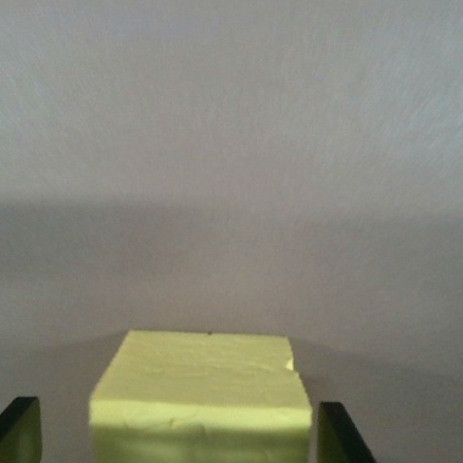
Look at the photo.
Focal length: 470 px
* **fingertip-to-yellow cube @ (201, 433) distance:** 1.4 inches
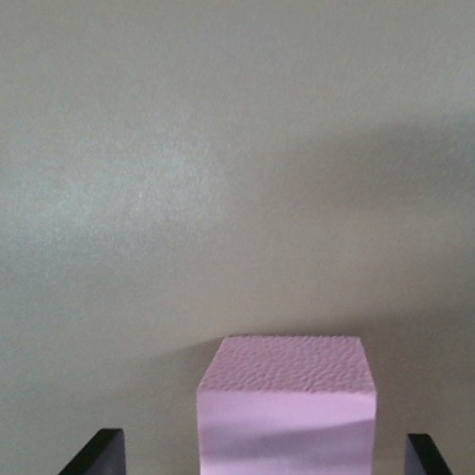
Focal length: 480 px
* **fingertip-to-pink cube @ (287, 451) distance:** 0.4 inches
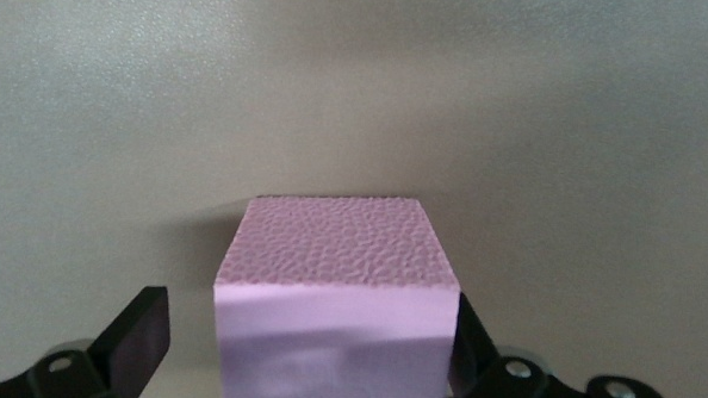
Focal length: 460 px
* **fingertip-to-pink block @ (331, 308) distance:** 2.3 inches
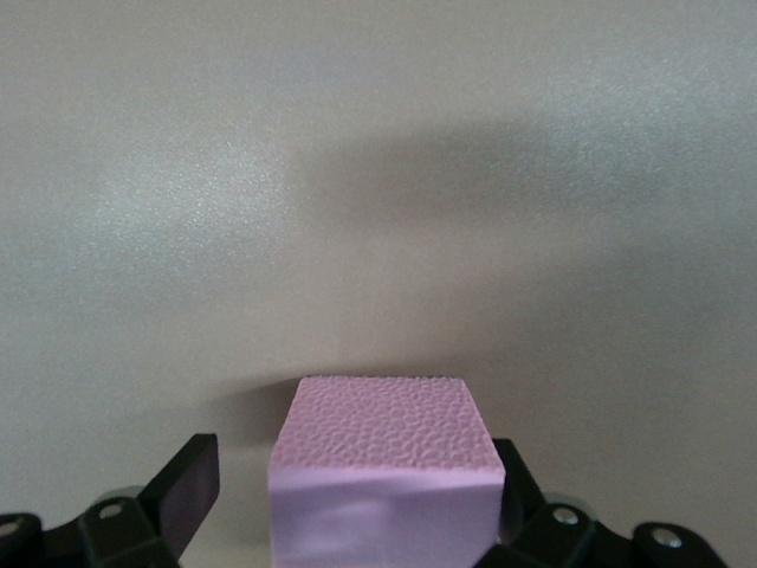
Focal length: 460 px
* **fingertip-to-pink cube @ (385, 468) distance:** 2.1 inches
